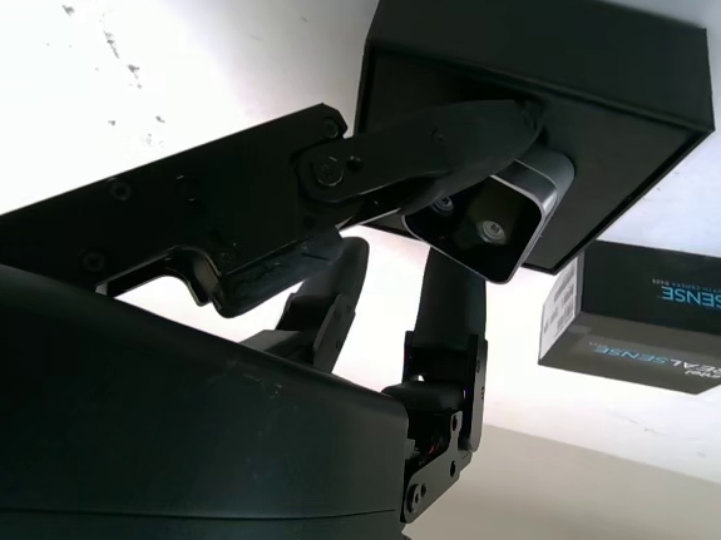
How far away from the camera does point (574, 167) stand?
136 mm

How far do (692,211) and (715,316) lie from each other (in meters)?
0.049

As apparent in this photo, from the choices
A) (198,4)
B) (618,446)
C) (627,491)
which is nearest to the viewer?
(198,4)

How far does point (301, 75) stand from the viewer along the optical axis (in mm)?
185

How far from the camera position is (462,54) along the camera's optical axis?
0.385 ft

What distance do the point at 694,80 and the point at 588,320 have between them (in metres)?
0.126

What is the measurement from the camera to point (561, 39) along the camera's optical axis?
12.2 centimetres

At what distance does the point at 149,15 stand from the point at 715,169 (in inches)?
8.33

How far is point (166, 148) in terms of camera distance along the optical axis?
0.253 meters

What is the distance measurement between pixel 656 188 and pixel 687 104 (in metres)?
0.084

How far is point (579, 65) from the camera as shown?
119 millimetres

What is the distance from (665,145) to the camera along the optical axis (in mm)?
121

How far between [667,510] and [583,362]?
0.850 metres

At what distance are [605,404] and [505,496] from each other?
0.524 metres

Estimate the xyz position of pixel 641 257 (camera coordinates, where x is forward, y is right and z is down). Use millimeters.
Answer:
(223, 130, -6)

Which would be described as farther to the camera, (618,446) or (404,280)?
(618,446)

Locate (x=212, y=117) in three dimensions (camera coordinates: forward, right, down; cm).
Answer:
(22.0, -6.5, -6.8)

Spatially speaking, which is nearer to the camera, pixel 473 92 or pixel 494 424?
pixel 473 92

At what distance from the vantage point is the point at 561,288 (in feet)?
0.857

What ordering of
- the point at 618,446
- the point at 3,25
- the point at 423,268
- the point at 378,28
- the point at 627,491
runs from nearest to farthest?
the point at 378,28 < the point at 3,25 < the point at 423,268 < the point at 618,446 < the point at 627,491

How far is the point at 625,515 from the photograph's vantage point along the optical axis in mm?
885

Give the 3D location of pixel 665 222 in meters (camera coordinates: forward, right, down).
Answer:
(0.207, 0.131, -0.021)

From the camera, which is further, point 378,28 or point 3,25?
point 3,25
